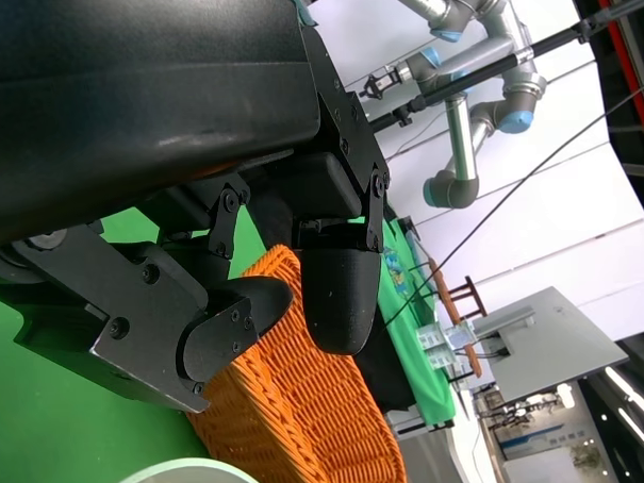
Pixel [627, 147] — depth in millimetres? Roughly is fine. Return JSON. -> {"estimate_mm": 3902}
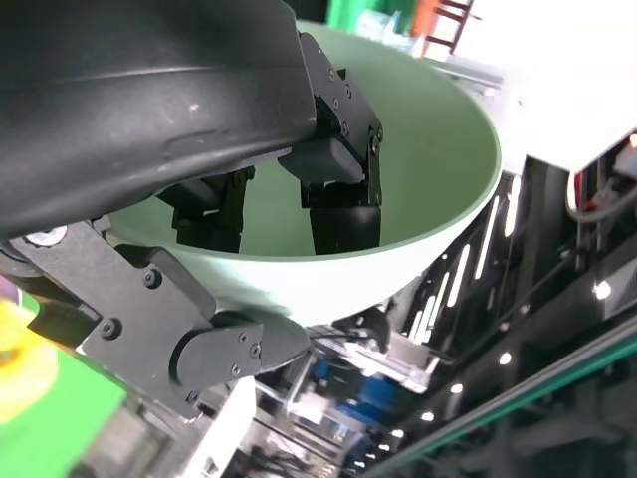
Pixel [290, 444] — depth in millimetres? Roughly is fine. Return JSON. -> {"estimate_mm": 5446}
